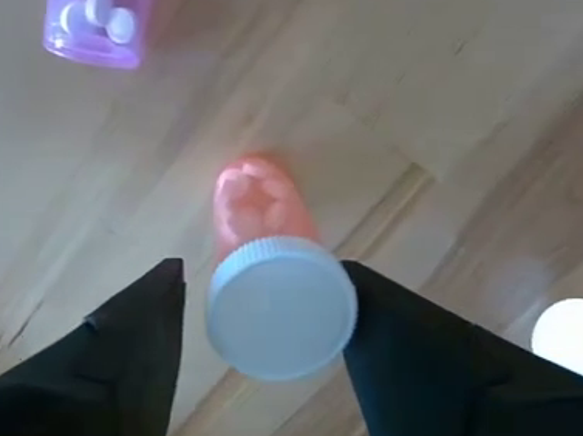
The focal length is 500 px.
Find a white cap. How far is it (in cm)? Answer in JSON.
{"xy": [283, 296], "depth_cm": 8.4}
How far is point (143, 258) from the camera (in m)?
0.15
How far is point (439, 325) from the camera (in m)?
0.07
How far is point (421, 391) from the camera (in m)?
0.07
